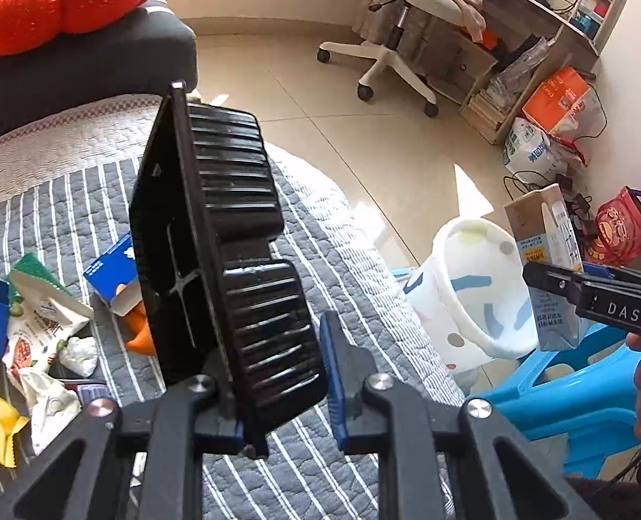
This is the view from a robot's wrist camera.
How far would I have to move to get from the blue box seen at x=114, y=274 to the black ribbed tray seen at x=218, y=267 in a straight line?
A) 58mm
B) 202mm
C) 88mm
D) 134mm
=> B
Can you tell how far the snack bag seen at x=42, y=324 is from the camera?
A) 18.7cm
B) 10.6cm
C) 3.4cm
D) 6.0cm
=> A
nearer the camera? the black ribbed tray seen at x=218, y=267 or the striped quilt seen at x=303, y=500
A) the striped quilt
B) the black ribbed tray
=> B
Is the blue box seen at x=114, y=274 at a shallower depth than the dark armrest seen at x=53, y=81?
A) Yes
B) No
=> A
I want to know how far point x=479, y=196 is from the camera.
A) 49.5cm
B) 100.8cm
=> B
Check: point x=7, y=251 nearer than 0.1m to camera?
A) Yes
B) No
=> B
